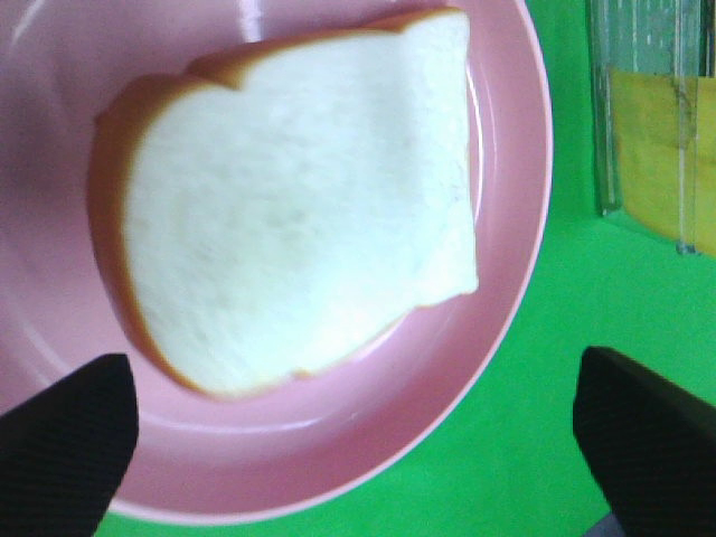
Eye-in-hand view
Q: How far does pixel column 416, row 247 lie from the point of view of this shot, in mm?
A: 185 millimetres
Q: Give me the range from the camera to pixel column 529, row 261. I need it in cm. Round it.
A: 22 centimetres
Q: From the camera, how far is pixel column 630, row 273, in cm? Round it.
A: 33 centimetres
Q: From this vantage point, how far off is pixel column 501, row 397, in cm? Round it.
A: 29 centimetres
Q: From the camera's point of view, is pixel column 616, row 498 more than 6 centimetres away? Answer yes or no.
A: yes
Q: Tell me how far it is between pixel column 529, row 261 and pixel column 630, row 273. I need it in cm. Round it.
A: 14 centimetres
